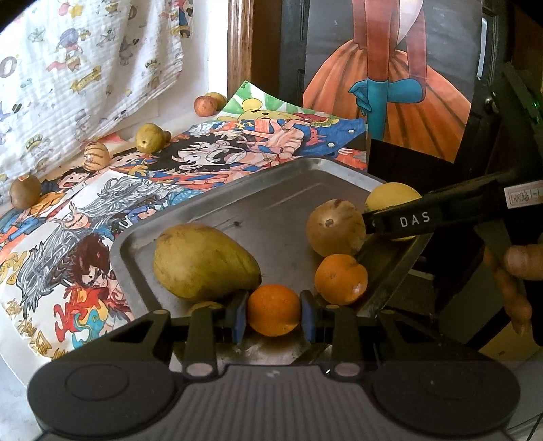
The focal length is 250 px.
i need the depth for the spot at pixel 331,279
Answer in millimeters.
~161 mm.
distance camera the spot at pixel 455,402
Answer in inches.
~1.5 in.
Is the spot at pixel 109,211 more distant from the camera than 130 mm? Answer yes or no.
Yes.
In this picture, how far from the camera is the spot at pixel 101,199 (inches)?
~10.6 in.
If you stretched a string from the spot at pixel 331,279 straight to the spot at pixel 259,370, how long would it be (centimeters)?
~11.2 cm.
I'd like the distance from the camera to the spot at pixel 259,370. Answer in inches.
~2.3 in.
